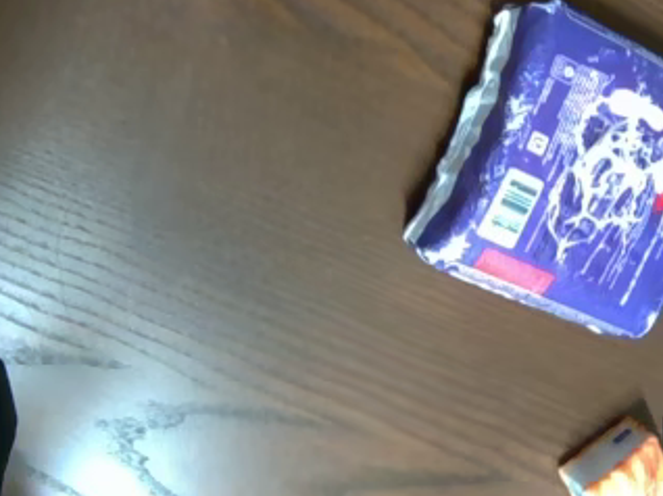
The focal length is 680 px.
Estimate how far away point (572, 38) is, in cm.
29.4
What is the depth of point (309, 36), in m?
0.32
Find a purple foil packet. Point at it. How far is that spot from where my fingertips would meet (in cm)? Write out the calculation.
Where the fingertips would meet: at (329, 397), depth ≈ 9.5 cm
Purple foil packet: at (597, 136), depth ≈ 30.0 cm
Ahead = object depth - fingertip depth = 30.0 - 9.5 = 20.5 cm
Right of the fingertips ≈ 11.7 cm
Down from the fingertips ≈ -4.3 cm
Straight-line distance = sqrt(ahead^2 + right^2 + down^2) = sqrt(20.5^2 + 11.7^2 + (-4.3)^2) = 24.0 cm
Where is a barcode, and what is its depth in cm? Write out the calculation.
Position in the image: (509, 211)
Edges: (493, 243), (527, 176)
Size in the image = sqrt((527 - 493)^2 + (243 - 176)^2) = 75 px
Physical size ≈ 3.3 cm
Depth = focal length * physical size / size in the image = 680 * 3.3 / 75 = 29.9 cm
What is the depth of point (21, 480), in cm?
31.8
